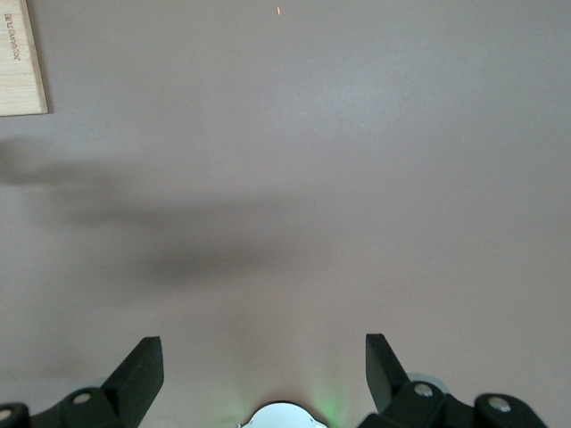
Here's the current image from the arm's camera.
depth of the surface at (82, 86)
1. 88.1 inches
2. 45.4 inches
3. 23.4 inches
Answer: 3. 23.4 inches
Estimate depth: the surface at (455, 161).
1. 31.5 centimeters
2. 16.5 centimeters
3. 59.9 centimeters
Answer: 3. 59.9 centimeters
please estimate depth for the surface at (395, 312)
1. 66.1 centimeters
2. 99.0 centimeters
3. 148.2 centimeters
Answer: 1. 66.1 centimeters
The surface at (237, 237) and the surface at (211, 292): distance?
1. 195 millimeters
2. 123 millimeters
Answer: 2. 123 millimeters
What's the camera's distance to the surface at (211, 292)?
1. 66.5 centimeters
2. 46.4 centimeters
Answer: 1. 66.5 centimeters
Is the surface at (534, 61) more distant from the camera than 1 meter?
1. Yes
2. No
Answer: 2. No
